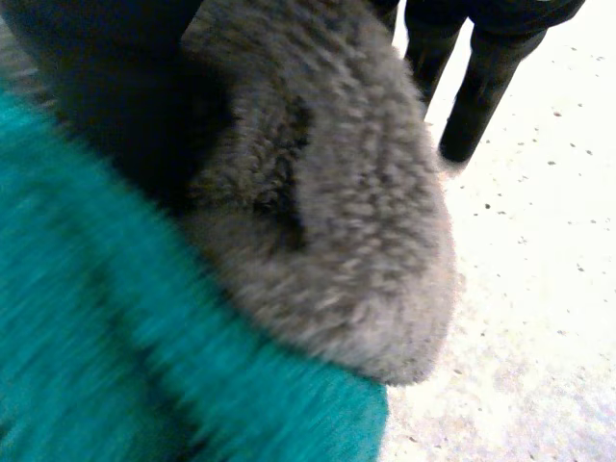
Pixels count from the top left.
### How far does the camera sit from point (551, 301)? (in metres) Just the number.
0.475

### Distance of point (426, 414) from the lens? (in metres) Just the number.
0.459

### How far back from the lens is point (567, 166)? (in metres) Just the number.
0.507

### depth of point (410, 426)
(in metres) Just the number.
0.458

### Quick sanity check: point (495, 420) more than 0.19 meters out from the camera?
Yes.

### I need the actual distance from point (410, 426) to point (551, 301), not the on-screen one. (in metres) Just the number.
0.237

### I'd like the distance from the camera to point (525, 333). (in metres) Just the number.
0.470

